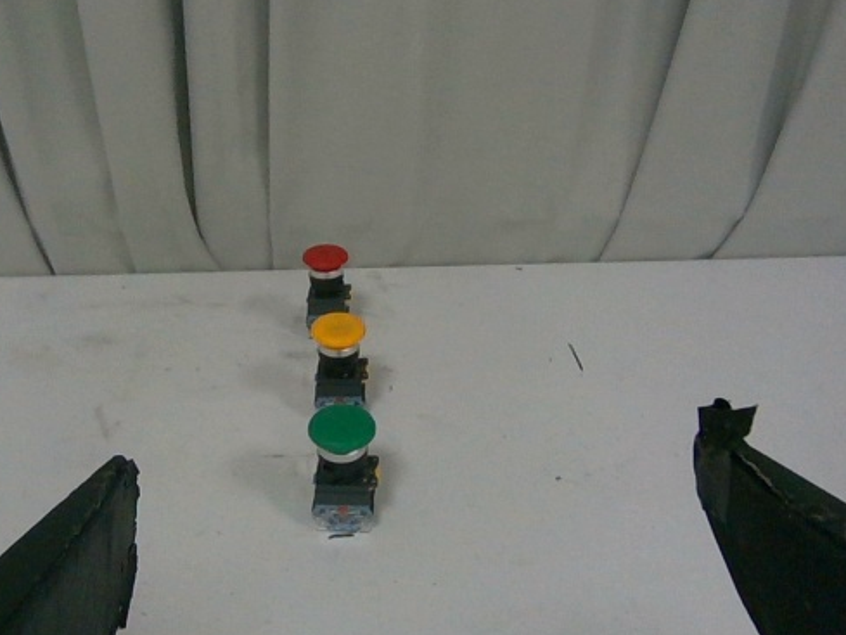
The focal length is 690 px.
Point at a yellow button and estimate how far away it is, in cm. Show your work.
Pixel: (336, 331)
Endpoints: (312, 330), (365, 330)
Apparent size = 365 - 312 = 53 px
Physical size ≈ 3.7 cm
Depth = focal length · physical size / apparent size = 690 · 3.7 / 53 = 48.2 cm
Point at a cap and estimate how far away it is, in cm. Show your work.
Pixel: (339, 429)
Endpoints: (308, 429), (374, 429)
Apparent size = 374 - 308 = 66 px
Physical size ≈ 3.7 cm
Depth = focal length · physical size / apparent size = 690 · 3.7 / 66 = 38.7 cm
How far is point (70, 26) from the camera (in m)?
0.568
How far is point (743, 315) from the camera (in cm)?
61.2
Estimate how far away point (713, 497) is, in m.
0.097
